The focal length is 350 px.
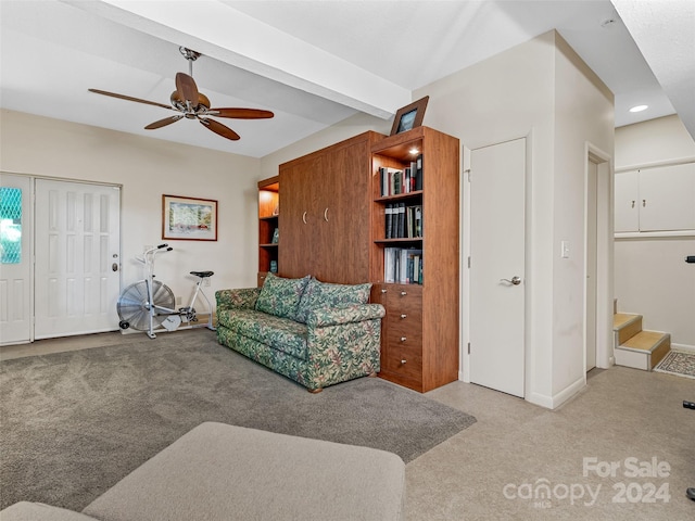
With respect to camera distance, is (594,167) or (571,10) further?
(594,167)

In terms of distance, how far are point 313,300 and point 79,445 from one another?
1968 millimetres

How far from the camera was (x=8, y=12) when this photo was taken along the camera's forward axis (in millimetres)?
2412

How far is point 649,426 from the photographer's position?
224 cm

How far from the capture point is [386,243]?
11.1ft

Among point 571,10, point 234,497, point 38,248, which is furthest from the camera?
point 38,248

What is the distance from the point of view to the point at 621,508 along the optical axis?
153 centimetres

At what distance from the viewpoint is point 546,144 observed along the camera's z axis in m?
2.54

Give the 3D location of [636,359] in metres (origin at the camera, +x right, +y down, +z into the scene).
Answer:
(2.78, 0.95, 3.40)

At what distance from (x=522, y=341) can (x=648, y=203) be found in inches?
120

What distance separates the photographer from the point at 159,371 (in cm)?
323

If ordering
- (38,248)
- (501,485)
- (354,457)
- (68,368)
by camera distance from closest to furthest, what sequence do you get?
1. (354,457)
2. (501,485)
3. (68,368)
4. (38,248)

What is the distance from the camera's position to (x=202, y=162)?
5547 mm

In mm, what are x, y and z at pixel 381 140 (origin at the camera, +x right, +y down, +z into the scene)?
(309, -1085, 3205)

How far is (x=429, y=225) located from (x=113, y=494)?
2.47m

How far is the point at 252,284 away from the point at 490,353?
4360 mm

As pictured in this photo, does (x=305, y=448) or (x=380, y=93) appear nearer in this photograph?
(x=305, y=448)

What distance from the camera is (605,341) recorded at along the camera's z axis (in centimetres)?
345

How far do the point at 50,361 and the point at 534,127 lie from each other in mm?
4817

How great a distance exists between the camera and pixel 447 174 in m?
3.00

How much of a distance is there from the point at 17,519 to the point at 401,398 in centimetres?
228

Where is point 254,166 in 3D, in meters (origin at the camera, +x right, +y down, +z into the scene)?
(-1.60, -1.62, 6.12)

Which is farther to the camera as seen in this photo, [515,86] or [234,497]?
[515,86]
